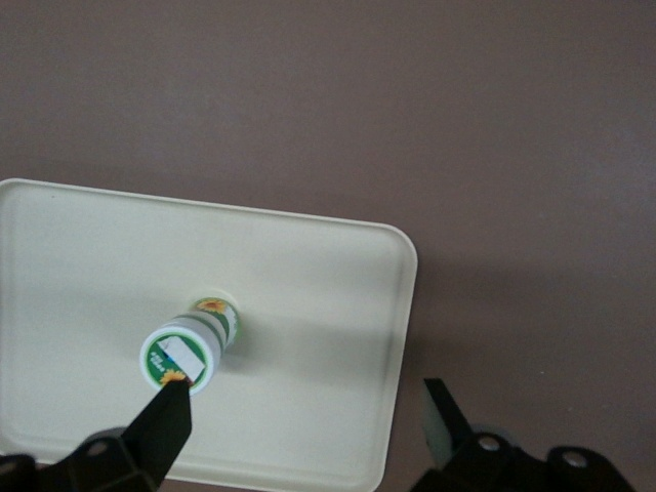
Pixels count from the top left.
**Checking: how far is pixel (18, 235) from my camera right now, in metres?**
0.355 m.

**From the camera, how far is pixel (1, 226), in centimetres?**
Estimated at 35.2 cm.

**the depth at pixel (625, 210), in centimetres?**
It's about 34.3 cm away.

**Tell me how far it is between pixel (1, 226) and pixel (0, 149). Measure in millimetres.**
That's roughly 68 mm.

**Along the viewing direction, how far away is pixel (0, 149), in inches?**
It's 13.6 in away.

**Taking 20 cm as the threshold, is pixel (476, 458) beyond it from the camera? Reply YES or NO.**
NO.

